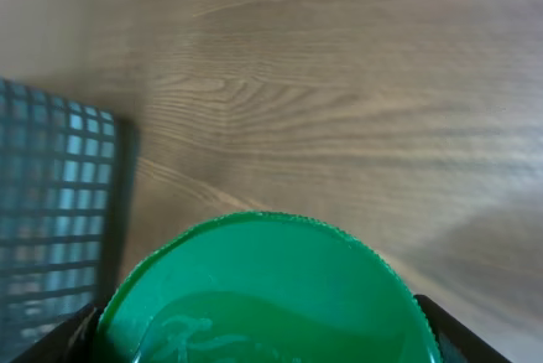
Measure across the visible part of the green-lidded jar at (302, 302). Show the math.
Physical span ≈ 5.7 cm
Opposite edges: (110, 302), (414, 302)
Span in pixels = 414 - 110 = 304 px
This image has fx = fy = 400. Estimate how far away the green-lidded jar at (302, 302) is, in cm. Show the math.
Depth = focal length · physical span / span in pixels = 400 · 5.7 / 304 = 7.5 cm
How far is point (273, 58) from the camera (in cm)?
41.4
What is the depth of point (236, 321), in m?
0.074
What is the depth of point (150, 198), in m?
0.563
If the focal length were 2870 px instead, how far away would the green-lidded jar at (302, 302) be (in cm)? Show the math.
Depth = focal length · physical span / span in pixels = 2870 · 5.7 / 304 = 53.8 cm
